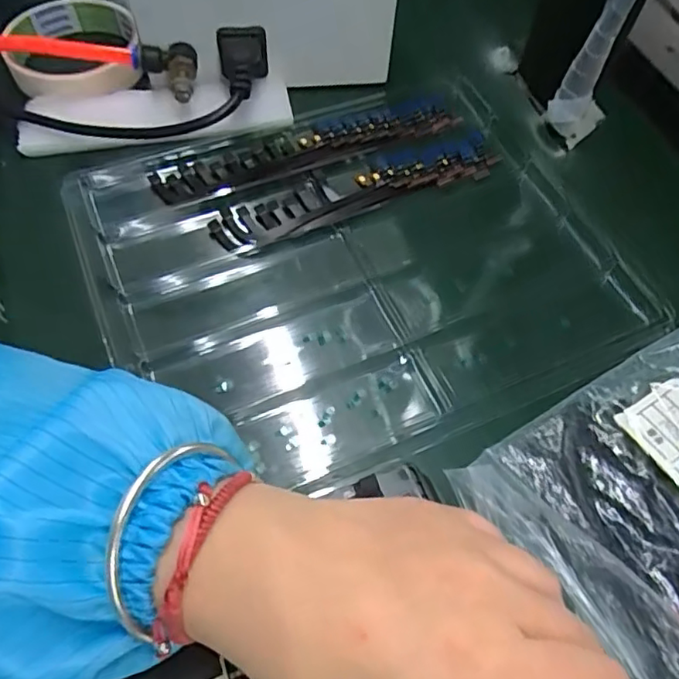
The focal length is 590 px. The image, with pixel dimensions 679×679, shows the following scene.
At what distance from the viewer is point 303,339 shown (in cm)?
29.4

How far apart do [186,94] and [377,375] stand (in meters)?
0.202

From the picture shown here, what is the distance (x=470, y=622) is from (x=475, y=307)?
0.176 meters

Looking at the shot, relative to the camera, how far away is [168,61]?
0.344 metres

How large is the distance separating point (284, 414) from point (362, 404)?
37 mm

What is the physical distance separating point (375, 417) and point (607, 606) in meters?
0.119

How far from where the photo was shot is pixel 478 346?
29.4 cm

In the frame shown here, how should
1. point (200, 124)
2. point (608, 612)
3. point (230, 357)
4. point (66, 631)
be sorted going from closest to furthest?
point (66, 631)
point (608, 612)
point (230, 357)
point (200, 124)

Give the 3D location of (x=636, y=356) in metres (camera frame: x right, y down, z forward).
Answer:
(0.147, 0.008, 0.289)

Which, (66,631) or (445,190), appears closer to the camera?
(66,631)

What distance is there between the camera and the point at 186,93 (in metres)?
0.343

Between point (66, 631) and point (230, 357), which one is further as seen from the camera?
point (230, 357)

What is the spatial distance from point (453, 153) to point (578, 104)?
0.077m

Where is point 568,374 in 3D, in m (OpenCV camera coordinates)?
(0.113, 0.017, 0.289)

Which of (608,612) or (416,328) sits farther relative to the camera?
(416,328)

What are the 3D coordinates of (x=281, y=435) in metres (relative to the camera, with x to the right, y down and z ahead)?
(-0.026, 0.044, 0.270)

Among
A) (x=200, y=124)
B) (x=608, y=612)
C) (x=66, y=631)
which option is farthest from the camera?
(x=200, y=124)

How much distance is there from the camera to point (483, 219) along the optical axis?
0.330 metres

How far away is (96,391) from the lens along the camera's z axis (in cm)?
19.7

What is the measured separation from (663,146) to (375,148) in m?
0.182

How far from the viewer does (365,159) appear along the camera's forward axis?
1.151ft

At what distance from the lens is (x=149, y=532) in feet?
0.567

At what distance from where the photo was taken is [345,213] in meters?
0.330
